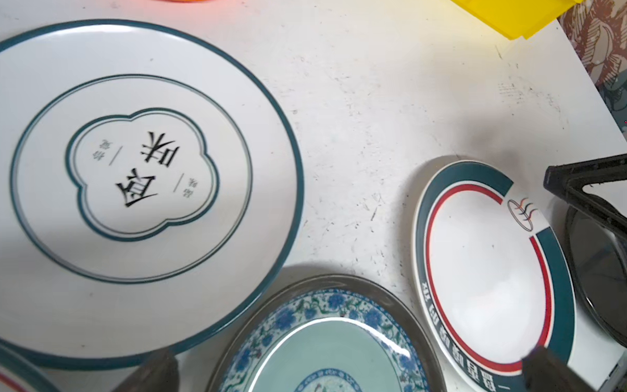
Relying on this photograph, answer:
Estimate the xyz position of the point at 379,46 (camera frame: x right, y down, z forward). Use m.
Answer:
(0.066, -0.139, 0.330)

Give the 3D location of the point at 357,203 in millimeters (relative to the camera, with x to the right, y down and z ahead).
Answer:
(35, 4, 268)

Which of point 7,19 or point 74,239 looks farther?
point 7,19

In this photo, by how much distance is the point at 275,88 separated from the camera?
269 millimetres

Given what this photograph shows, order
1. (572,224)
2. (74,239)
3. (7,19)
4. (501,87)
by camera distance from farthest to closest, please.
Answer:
(501,87) > (572,224) > (7,19) > (74,239)

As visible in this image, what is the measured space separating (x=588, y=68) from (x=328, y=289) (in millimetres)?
645

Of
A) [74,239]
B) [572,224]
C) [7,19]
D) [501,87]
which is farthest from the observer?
[501,87]

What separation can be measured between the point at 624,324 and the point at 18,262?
0.489 meters

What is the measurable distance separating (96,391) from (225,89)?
167 mm

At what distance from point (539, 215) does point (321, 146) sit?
0.751ft

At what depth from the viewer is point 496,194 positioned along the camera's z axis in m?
0.320

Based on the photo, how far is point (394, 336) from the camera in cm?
23.6

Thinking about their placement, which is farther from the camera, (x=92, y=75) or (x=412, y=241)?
(x=412, y=241)

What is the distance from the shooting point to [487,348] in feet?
0.891

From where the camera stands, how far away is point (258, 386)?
202 mm

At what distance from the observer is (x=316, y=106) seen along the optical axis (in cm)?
28.0

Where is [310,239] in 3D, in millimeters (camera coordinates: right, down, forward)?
(-1, 27, 244)

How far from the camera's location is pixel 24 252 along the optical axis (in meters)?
0.181

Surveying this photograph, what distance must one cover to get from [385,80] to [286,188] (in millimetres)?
157

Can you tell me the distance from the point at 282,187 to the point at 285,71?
9.9 cm

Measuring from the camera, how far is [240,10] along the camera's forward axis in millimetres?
278

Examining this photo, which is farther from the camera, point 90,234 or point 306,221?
point 306,221

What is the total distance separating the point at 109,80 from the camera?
0.217 m
